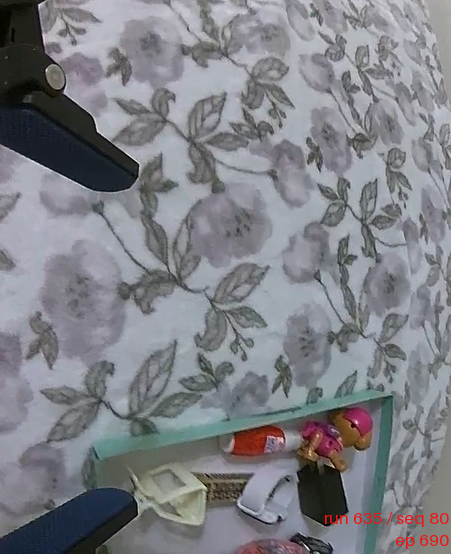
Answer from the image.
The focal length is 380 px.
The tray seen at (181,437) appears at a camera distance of 24.5 centimetres.
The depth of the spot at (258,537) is 29.1 centimetres.
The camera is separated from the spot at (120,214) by 25.8 centimetres.
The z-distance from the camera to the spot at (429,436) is 43.6 centimetres.
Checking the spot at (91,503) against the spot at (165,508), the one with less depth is the spot at (91,503).
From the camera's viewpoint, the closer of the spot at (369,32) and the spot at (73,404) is the spot at (73,404).
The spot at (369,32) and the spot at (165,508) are 60.6 centimetres apart.
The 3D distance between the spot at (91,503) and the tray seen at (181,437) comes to 16.0 centimetres.
